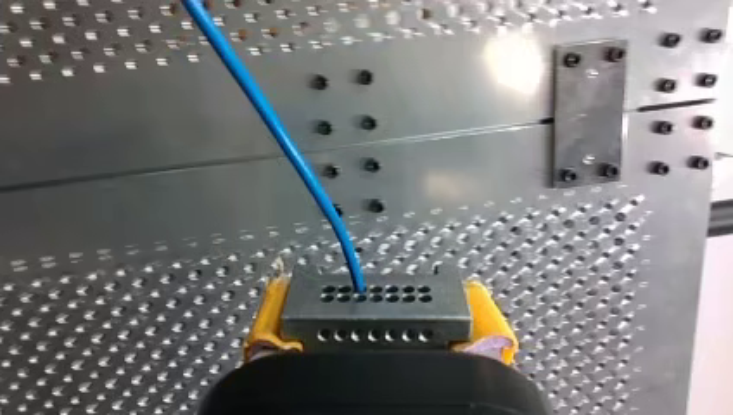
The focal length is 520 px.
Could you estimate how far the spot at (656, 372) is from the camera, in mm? 444 mm
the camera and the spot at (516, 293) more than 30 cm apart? Yes
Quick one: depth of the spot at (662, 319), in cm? 42.8 cm
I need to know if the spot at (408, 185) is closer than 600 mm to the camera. Yes
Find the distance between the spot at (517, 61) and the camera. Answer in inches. 14.0 in
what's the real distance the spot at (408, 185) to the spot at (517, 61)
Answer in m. 0.112 m
